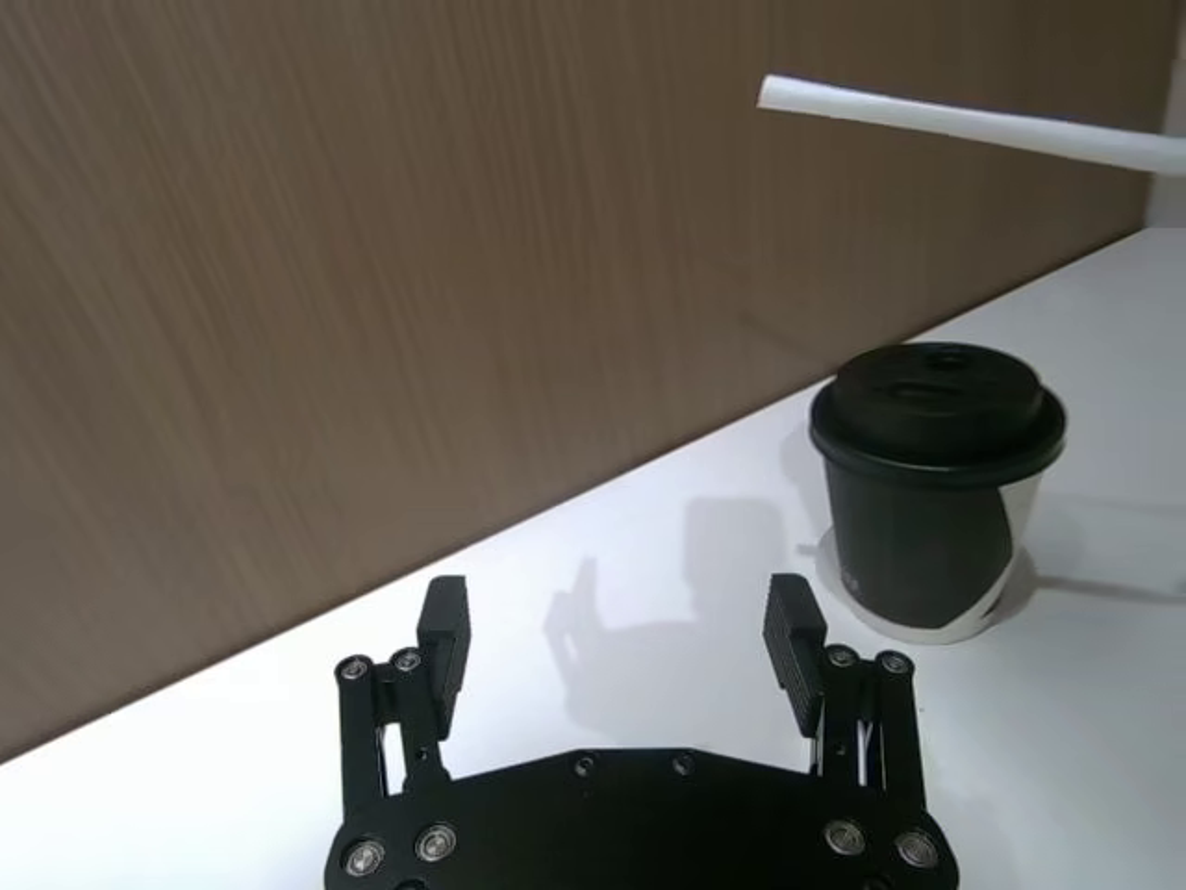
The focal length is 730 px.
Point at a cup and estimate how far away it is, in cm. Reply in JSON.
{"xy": [936, 436], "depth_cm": 24.0}
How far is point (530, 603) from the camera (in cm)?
34.5
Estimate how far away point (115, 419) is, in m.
0.291
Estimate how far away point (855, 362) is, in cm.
27.4
